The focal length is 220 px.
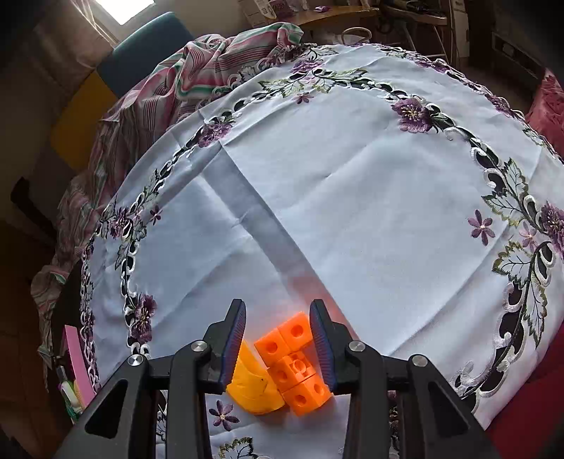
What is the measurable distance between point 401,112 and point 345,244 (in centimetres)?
17.7

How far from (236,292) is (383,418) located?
15.4 cm

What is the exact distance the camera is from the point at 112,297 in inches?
10.01

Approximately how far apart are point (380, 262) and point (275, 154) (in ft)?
0.517

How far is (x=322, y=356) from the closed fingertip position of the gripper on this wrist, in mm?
49

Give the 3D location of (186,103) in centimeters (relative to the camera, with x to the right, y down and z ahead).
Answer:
(-19.1, -30.1, 35.6)

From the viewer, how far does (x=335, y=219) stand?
0.169 m

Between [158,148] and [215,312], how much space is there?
13.53 inches

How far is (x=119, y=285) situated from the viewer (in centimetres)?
25.7

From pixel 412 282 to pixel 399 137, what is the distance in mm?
146

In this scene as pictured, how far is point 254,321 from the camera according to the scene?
0.536 feet

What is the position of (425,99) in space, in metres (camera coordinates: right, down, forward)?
(0.185, -0.183, 0.175)

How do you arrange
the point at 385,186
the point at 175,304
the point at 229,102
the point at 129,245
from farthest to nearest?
the point at 229,102 > the point at 129,245 > the point at 175,304 > the point at 385,186

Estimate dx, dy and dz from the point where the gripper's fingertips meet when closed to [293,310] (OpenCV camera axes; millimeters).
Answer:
(11, 11, 26)

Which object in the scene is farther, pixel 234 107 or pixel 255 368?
pixel 234 107

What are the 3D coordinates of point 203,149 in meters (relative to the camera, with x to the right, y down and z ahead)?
(-0.108, -0.142, 0.283)

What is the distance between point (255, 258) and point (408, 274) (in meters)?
0.123

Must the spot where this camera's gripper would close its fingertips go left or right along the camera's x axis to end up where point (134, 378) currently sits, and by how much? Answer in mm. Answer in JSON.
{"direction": "left", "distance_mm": 50}

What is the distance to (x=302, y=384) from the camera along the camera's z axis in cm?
11.0

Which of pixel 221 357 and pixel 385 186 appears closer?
pixel 221 357

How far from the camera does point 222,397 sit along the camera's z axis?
0.476ft

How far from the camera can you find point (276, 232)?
0.609 ft

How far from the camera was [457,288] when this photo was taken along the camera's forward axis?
109 millimetres

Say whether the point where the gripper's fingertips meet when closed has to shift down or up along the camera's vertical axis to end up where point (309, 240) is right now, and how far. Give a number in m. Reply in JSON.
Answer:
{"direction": "up", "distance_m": 0.041}

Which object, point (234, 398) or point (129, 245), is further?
point (129, 245)

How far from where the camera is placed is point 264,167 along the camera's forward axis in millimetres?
221

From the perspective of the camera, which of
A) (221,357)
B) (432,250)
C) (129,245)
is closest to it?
(221,357)
